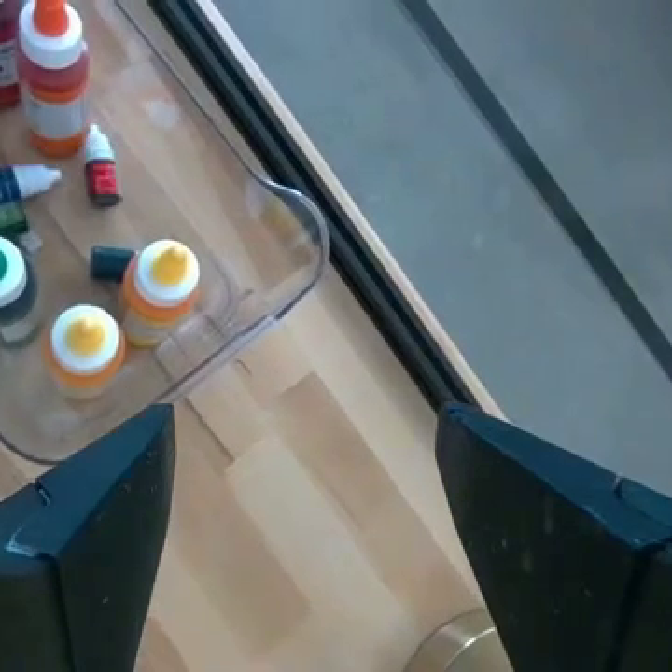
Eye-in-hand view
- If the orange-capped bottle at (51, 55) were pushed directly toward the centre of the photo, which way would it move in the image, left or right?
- right
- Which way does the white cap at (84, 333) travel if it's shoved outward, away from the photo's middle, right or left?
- left
